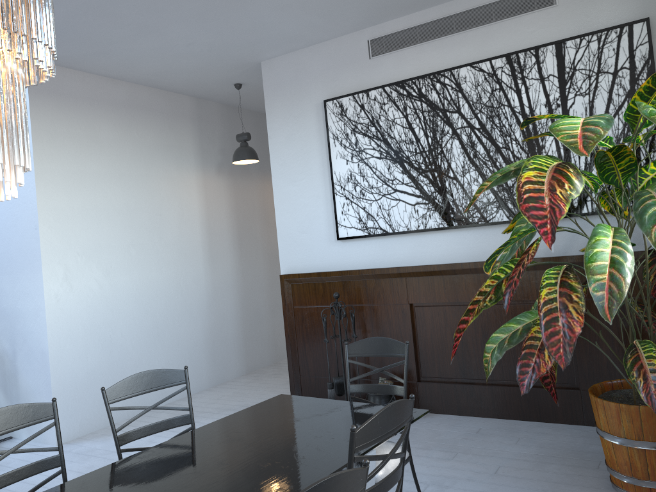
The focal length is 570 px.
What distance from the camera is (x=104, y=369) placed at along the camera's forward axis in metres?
5.23

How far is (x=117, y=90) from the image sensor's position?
567 centimetres

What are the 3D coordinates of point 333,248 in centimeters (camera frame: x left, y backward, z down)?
(-5, -517, 23)

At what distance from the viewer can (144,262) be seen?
574cm

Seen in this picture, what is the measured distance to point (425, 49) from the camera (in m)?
4.67

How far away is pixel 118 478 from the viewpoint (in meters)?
2.06

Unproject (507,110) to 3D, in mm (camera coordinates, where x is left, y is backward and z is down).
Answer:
(-1355, -4297, -853)

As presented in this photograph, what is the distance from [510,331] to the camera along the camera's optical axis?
320cm

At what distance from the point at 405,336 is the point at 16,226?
3533 millimetres

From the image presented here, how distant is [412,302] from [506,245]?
1.79m

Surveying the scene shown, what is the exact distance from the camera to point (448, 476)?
11.3ft

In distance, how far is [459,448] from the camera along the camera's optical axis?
3.86 m

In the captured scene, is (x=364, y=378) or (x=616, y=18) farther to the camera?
(x=364, y=378)

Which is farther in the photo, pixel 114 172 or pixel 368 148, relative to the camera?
pixel 114 172

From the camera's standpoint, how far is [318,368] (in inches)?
207

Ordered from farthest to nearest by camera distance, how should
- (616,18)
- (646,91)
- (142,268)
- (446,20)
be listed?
(142,268), (446,20), (616,18), (646,91)

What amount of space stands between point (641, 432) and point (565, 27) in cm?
276

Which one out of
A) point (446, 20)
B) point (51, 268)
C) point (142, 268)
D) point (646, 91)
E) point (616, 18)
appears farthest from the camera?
point (142, 268)

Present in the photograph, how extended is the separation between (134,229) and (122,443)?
3409mm

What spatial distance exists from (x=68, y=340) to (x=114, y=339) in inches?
18.6

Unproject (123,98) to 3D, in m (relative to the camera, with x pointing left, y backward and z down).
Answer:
(2.06, -5.73, -1.26)

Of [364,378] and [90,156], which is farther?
[90,156]

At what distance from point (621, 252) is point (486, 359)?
1.06m
